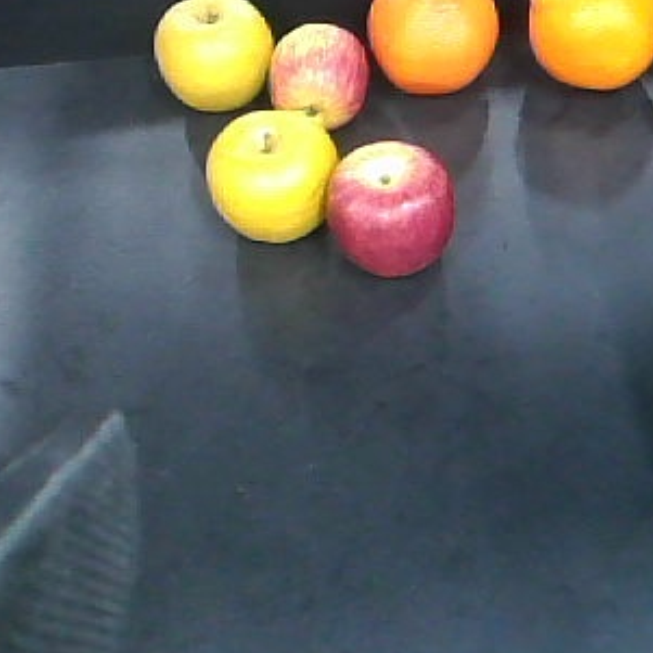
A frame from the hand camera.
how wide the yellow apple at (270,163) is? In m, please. 0.072 m
